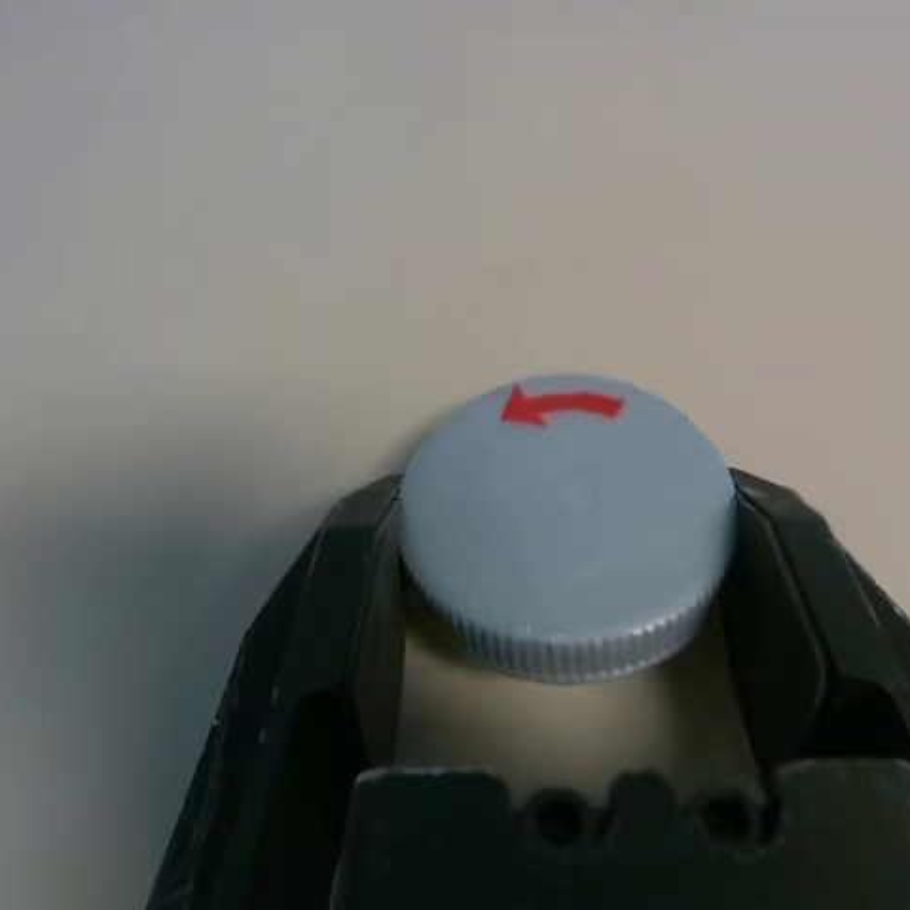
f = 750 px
1. will need to grip the round grey cap, how wide is it
In millimetres, please. Roughly is fine. Return JSON.
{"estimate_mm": 49}
2. How far back from the lens is the round grey cap (millimetres)? Roughly is fine. Return JSON.
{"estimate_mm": 109}
